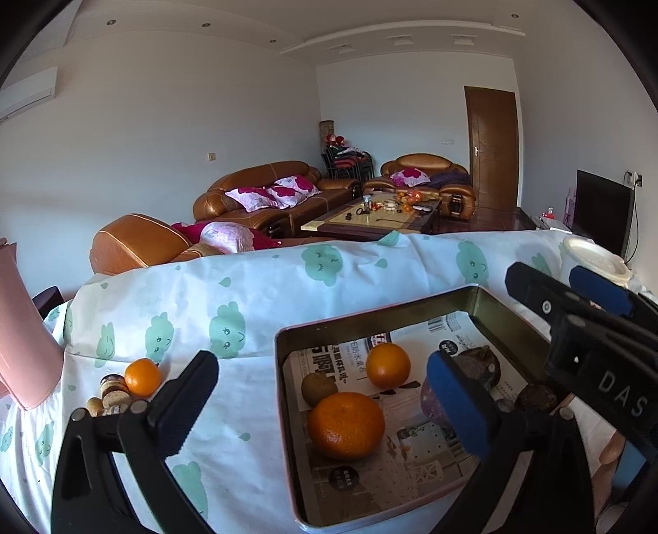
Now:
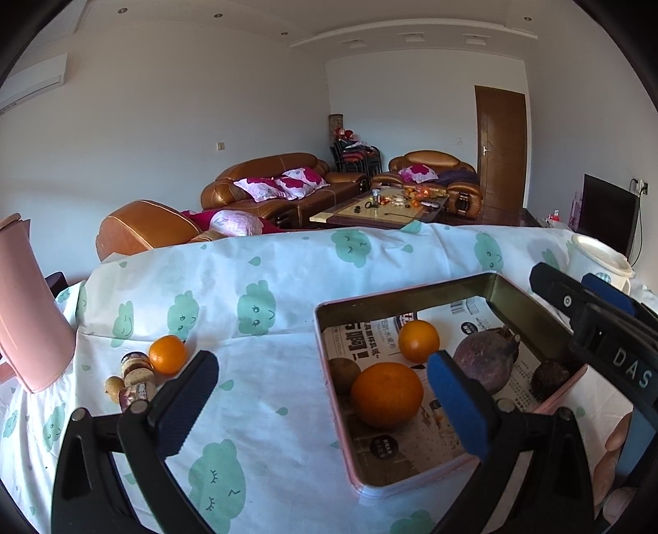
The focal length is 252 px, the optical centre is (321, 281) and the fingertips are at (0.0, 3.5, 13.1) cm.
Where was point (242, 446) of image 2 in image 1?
[206, 469]
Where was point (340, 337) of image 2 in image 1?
[306, 361]
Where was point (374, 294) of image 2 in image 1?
[341, 317]
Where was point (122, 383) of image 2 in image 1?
[101, 404]
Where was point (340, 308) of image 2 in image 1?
[303, 333]
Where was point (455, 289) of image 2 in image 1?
[435, 304]
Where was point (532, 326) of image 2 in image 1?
[519, 341]
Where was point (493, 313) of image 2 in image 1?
[476, 328]
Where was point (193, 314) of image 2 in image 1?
[168, 335]
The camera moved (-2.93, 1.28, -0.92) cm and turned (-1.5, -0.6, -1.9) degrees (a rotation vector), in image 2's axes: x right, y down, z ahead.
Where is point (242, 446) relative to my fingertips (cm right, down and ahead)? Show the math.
Same point in image 1: (206, 469)
Lens distortion: too large to triangulate
Depth by eye ≈ 14.1 cm
Right of the camera ≈ -5.5 cm
Down from the camera ≈ 11.5 cm
From the fingertips = (right, down, depth) - fingertips = (-5.5, 11.5, 14.1) - (0.0, 3.5, 13.1) = (-5.5, 8.0, 1.0) cm
Between the fingers? no
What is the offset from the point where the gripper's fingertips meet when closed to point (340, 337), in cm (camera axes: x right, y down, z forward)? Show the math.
Same point in image 1: (306, 361)
Lens distortion: small
With the camera's turn undone = (306, 361) rotated by (1.5, 0.6, 1.9) degrees = (306, 353)
Shift in x = 306 - 340 = -34 px
Pixels from centre = 306 - 321 = -15 px
Depth = (focal length * move right - pixels from centre * move ahead) / shift = (252 * (-2.93) - (-15) * (-0.92)) / (-34) = (-738.36 - 13.8) / (-34) = -752.16 / (-34) = 22.1 cm
Right of the camera ≈ 1.6 cm
Down from the camera ≈ 5.1 cm
From the fingertips = (right, down, depth) - fingertips = (1.6, 5.1, 22.1) - (0.0, 3.5, 13.1) = (1.6, 1.6, 9.0) cm
Between the fingers? no
